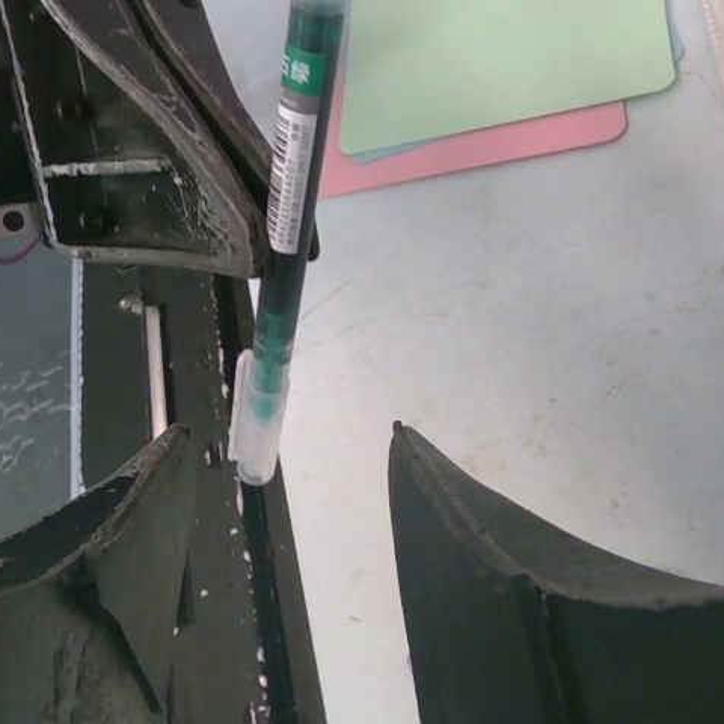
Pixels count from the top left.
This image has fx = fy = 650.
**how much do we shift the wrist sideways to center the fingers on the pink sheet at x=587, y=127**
18.2 centimetres right

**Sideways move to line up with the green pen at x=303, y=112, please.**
0.3 centimetres right

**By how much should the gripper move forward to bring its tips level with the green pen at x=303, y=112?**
About 2.5 centimetres

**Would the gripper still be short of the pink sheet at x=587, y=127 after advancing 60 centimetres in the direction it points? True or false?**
False

